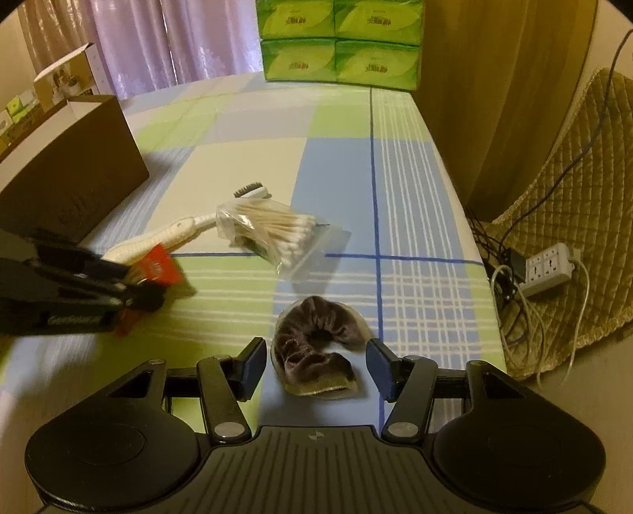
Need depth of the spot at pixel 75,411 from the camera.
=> about 50 millimeters
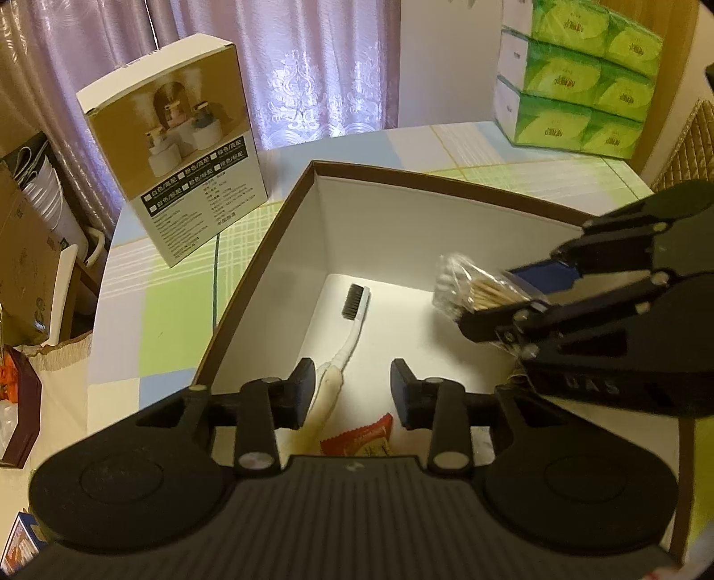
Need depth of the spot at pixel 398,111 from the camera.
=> about 1218 millimeters
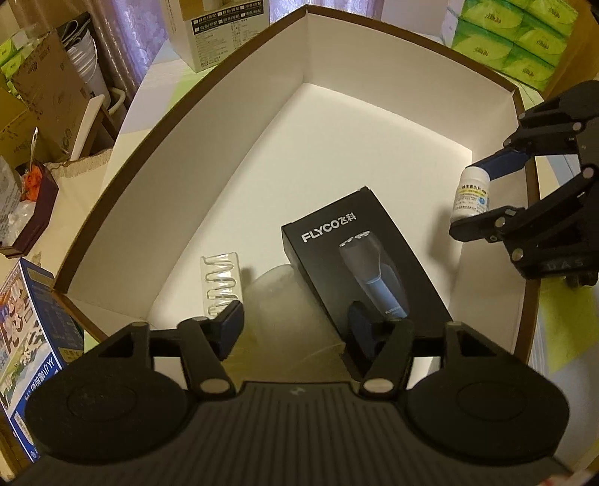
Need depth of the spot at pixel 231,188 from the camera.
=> about 264 millimeters
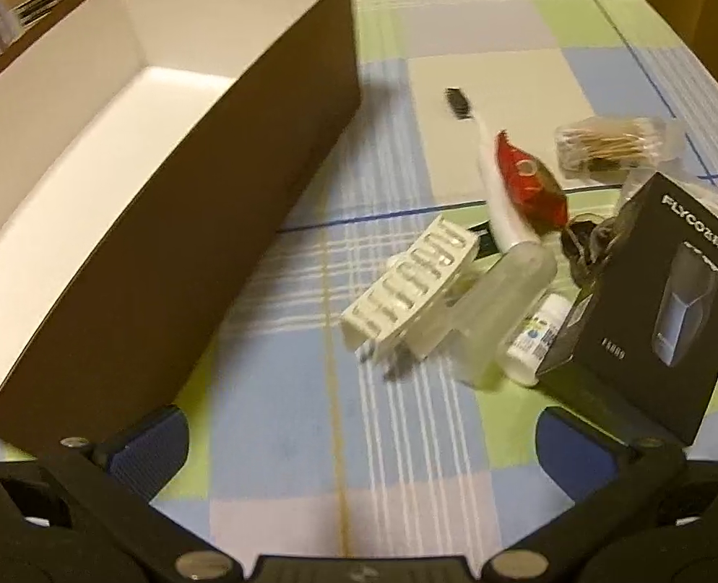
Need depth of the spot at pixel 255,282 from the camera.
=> about 335 millimeters
